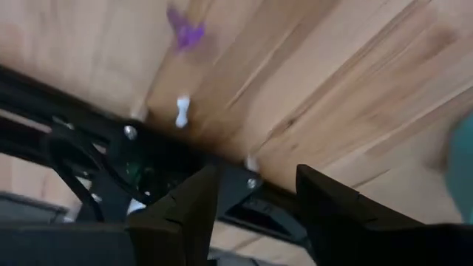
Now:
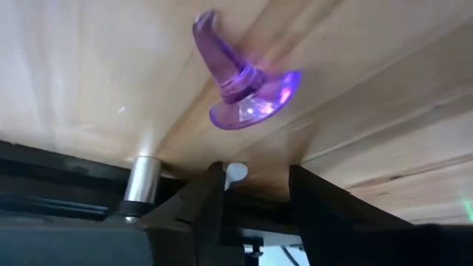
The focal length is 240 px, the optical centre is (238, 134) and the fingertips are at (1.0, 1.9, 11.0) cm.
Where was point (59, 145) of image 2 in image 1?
[92, 89]
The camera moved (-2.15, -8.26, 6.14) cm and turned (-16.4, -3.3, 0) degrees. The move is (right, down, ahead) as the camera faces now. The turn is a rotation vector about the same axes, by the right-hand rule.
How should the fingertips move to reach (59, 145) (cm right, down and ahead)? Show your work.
In image 1: (92, 89)
Lens distortion: small
With the camera's turn undone = (92, 89) rotated by (16.4, 3.3, 0) degrees = (97, 15)
Shift in y = 15 − 145 = -130 px
Pixels from centre = 15 − 134 = -119 px
Depth = (focal length × move down − pixels from centre × move ahead) / shift = (240 × (-8.26) − (-119) × 6.14) / (-130) = (-1982.4 − (-730.66)) / (-130) = -1251.74 / (-130) = 9.6 cm
Right of the camera = (x − centre x) × depth / focal length = (59 − 238) × 9.6 / 240 = -7.2 cm
Down from the camera = (y − centre y) × depth / focal length = (145 − 134) × 9.6 / 240 = 0.4 cm
Offset = (right, down, depth) − fingertips = (-7.2, 0.4, 9.6) − (1.0, 1.9, 11.0) = (-8.2, -1.5, -1.4) cm
Would closing now pinch that exact spot? no
